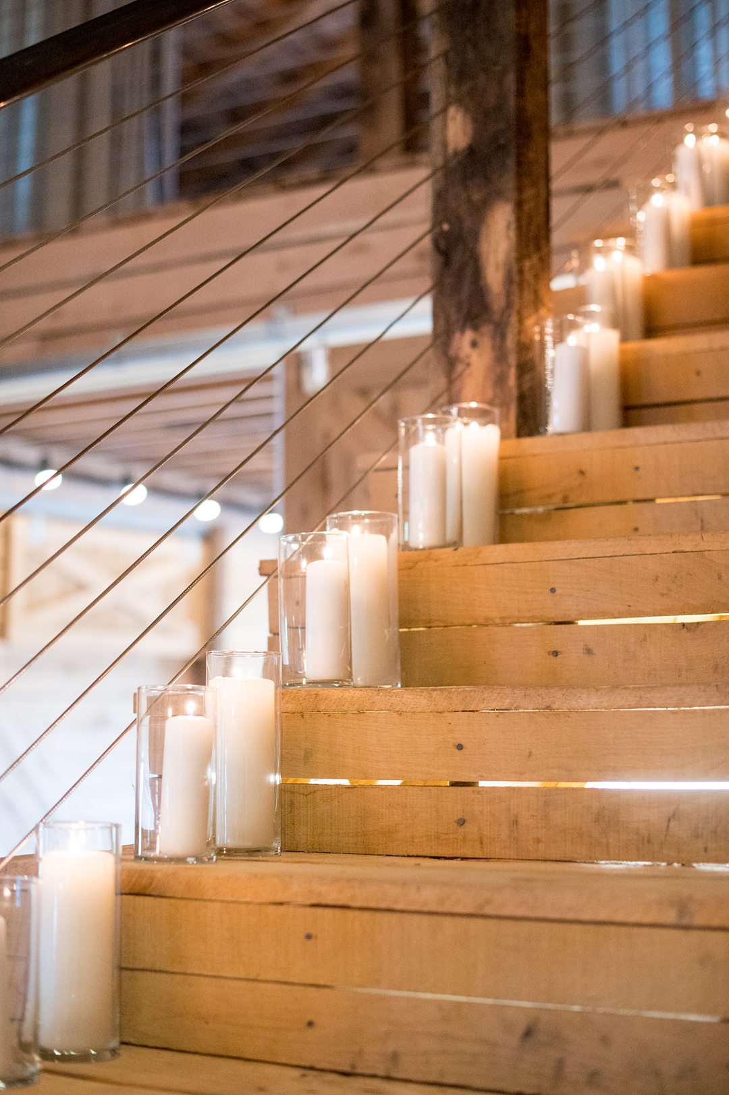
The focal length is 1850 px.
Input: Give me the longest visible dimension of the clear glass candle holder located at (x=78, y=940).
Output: 25 cm
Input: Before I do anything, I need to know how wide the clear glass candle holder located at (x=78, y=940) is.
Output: 8 cm
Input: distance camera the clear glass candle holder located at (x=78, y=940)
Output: 189 cm
